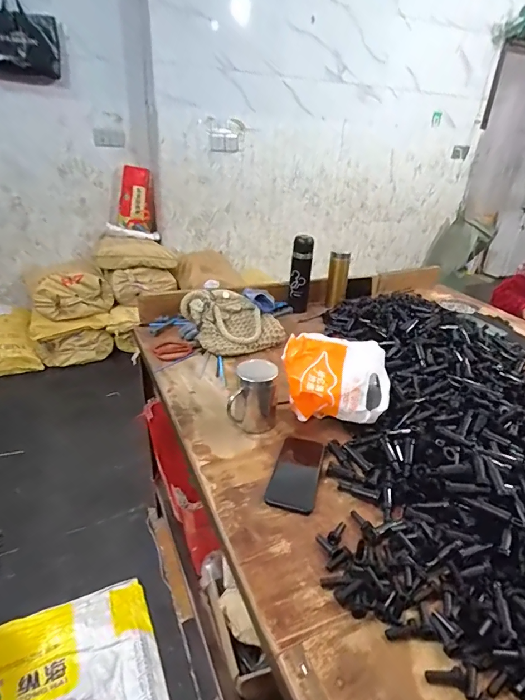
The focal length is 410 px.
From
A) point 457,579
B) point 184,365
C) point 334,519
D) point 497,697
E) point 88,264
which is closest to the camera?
point 497,697

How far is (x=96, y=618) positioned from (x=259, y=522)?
84.5 cm

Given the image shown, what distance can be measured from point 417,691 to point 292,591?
15.8cm

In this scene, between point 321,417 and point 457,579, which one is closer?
point 457,579

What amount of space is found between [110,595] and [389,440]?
0.982 m

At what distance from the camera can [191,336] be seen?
3.540 ft

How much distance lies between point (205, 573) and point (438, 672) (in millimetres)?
744

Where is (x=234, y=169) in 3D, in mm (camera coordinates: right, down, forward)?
(-170, -1114, 2500)

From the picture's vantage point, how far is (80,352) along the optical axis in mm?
2217

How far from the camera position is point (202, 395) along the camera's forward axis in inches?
33.99

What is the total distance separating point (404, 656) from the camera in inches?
17.57

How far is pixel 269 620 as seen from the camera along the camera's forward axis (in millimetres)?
471

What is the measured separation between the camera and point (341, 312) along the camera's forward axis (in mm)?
1210

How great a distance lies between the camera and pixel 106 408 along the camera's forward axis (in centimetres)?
197.8

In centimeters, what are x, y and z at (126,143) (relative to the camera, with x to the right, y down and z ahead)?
(-80.3, -122.2, 240.1)

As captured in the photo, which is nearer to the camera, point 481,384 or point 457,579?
point 457,579

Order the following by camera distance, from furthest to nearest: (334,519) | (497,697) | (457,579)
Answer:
1. (334,519)
2. (457,579)
3. (497,697)

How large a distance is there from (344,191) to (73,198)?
68.02 inches

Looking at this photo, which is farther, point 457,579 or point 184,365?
point 184,365

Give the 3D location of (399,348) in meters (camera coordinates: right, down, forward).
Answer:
(0.332, -0.003, 0.985)

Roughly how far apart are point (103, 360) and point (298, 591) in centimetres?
202.4

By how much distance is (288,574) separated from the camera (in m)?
0.523

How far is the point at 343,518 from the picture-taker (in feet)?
1.965
